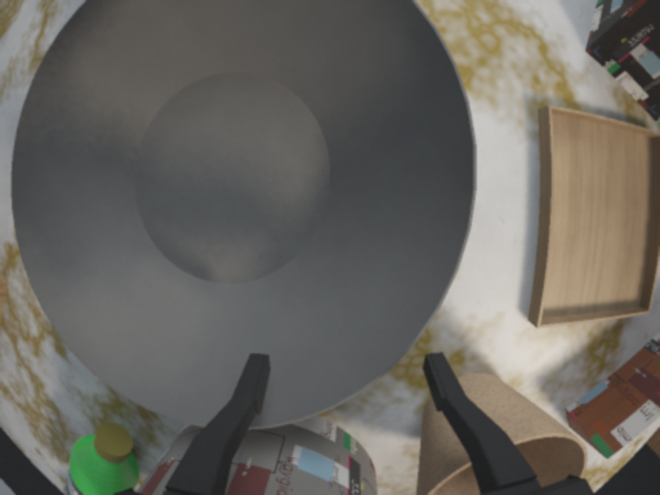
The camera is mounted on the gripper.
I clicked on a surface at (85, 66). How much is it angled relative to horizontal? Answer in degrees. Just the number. 49
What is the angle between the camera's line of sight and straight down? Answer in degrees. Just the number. 11
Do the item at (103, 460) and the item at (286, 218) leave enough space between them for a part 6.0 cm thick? Yes
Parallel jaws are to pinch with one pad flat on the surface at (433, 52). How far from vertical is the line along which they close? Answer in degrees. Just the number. 65
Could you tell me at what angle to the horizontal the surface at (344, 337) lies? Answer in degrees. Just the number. 49
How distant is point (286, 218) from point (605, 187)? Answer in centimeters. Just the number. 19.5
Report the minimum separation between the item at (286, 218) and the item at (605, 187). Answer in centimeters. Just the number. 7.9
